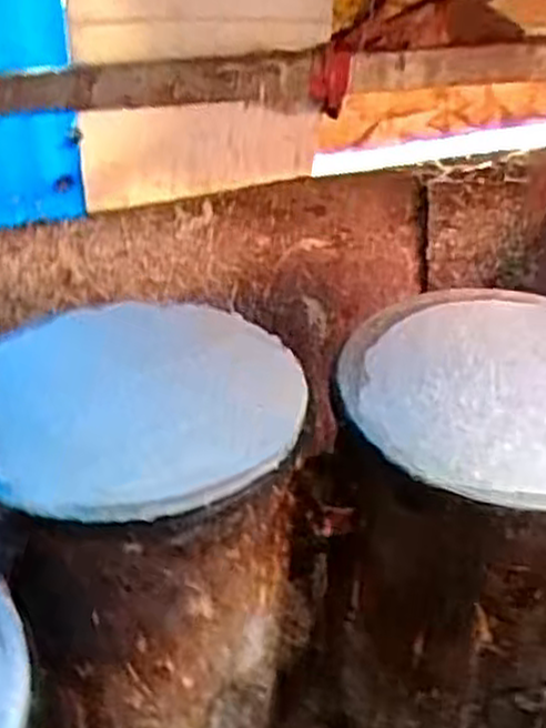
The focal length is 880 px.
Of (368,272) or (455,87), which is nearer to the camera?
(455,87)

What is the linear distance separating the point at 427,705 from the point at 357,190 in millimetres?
748

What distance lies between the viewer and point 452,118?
4.432 feet

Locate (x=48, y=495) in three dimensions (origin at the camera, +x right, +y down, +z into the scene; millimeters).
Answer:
(-211, 124, 821)

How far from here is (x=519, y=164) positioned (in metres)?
1.382

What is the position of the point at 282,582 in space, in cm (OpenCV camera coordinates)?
(1.1, 25.7, 102.1)

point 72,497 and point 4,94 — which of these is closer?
point 72,497

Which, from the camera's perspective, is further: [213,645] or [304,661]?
[304,661]

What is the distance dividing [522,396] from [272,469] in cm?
30.5

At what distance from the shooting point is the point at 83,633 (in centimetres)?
90.2

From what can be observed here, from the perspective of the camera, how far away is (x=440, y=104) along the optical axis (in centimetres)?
131.5

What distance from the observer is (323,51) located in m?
1.187

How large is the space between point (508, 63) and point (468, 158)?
0.477ft

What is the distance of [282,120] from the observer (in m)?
1.224

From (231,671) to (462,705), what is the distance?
0.971 ft

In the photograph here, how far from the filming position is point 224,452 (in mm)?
860

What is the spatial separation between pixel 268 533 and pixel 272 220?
56.5 centimetres

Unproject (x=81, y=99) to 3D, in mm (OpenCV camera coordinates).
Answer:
(-238, -329, 1108)

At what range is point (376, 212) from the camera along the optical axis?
4.502 ft

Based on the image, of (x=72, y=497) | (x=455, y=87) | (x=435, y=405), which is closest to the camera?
(x=72, y=497)

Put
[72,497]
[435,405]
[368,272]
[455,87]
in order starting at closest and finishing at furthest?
[72,497]
[435,405]
[455,87]
[368,272]

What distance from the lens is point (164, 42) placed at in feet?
3.655

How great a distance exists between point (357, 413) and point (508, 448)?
0.159 m
